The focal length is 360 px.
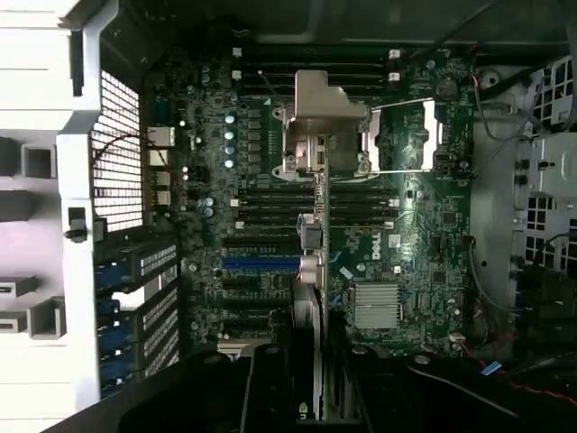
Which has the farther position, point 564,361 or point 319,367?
point 564,361

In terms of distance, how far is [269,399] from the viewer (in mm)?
80

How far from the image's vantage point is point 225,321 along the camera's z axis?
347 mm

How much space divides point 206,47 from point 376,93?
0.537 ft

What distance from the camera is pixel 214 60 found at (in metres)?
0.328

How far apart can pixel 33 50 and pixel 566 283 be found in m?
0.525

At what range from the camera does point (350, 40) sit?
1.058 ft

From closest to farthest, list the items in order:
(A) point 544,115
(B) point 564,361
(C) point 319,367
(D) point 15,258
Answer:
(C) point 319,367
(B) point 564,361
(A) point 544,115
(D) point 15,258

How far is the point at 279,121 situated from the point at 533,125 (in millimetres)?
243

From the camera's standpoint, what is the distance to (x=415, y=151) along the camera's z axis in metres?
0.337

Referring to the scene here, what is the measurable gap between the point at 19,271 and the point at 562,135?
1.637ft

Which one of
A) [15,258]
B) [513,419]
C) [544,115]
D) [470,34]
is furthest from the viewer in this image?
[15,258]

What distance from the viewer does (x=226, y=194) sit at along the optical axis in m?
0.338

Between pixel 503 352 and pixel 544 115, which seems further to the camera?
pixel 503 352

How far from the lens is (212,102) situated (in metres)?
0.332

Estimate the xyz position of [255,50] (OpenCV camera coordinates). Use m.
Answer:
(-0.030, -0.158, 0.326)

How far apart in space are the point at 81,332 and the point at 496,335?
36.6 cm

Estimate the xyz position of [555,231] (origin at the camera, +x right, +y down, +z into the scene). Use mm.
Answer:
(244, 10, 319)

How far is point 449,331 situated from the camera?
0.351 meters

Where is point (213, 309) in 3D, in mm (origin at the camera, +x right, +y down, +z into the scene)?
(-73, 87, 346)

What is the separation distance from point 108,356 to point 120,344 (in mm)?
11

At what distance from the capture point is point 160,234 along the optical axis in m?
0.318

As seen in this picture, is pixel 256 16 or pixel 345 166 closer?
pixel 256 16
